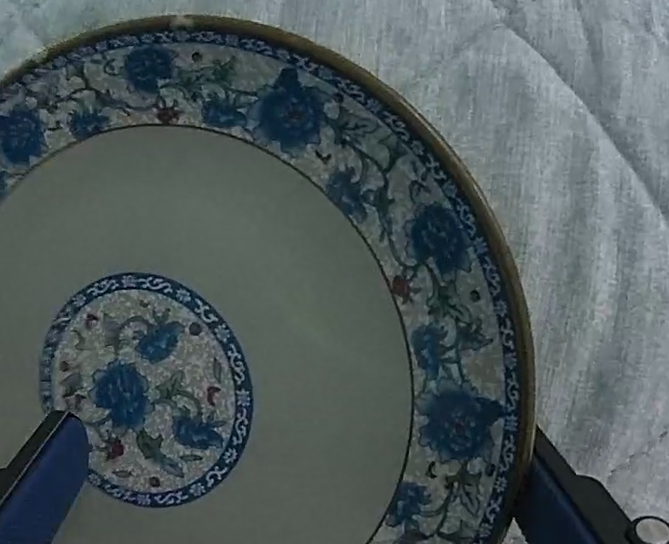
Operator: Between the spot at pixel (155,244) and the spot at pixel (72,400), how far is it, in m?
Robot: approx. 0.046 m
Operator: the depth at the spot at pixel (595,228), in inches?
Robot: approx. 4.4 in
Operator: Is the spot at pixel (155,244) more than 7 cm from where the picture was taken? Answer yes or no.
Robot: yes
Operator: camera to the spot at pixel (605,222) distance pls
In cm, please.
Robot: approx. 11.2 cm
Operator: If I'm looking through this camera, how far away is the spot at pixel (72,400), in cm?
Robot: approx. 11.7 cm
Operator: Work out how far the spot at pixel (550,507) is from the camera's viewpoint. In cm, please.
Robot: approx. 8.4 cm
